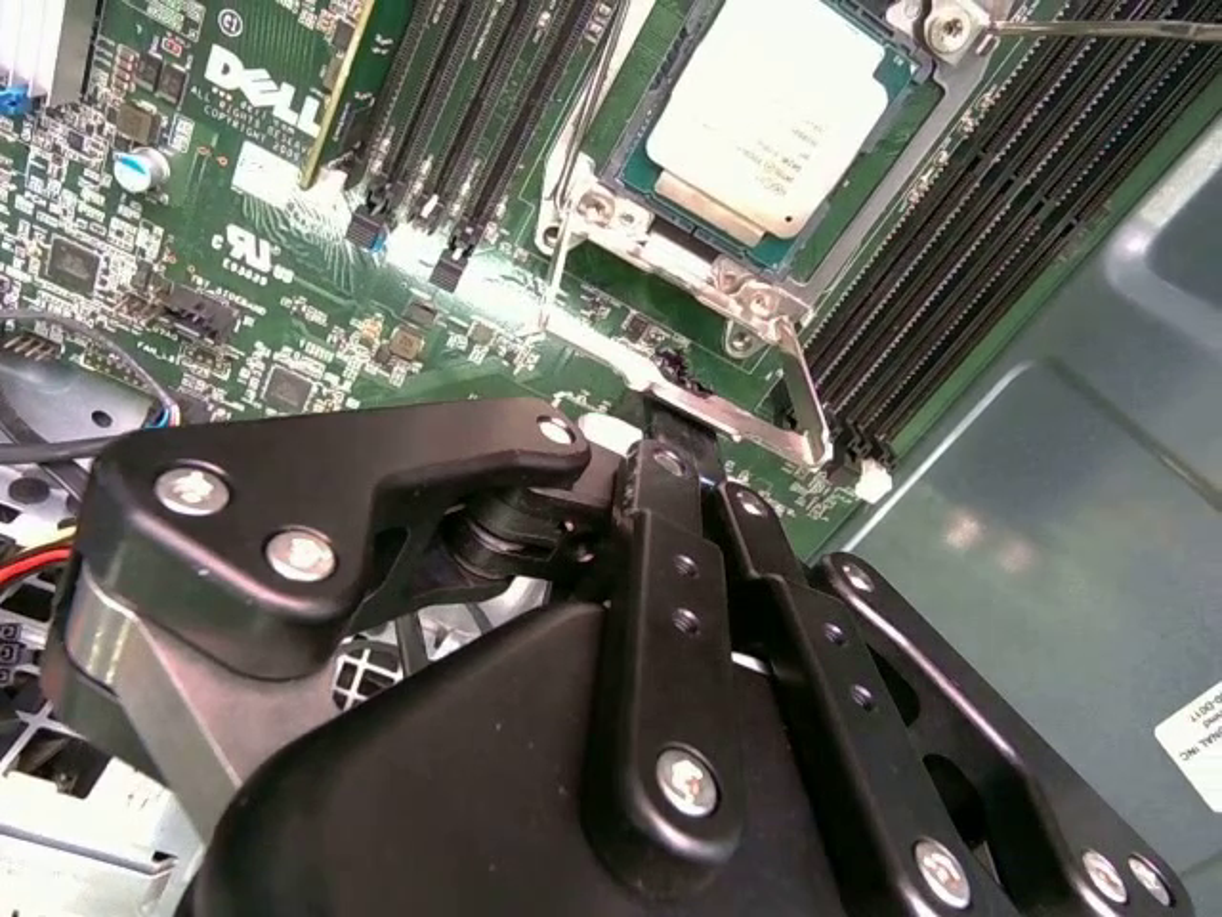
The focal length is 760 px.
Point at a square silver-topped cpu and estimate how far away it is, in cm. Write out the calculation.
Location: (772, 107)
Opposite edges: (687, 65), (849, 167)
Span in pixels = sqrt((849 - 687)^2 + (167 - 65)^2) = 191 px
True span ≈ 4.3 cm
Depth = focal length * true span / span in pixels = 760 * 4.3 / 191 = 17.1 cm
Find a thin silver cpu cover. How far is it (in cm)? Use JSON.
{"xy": [869, 191], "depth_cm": 17.9}
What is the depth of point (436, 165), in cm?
17.4
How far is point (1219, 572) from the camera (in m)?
0.13
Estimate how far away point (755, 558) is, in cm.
11.2
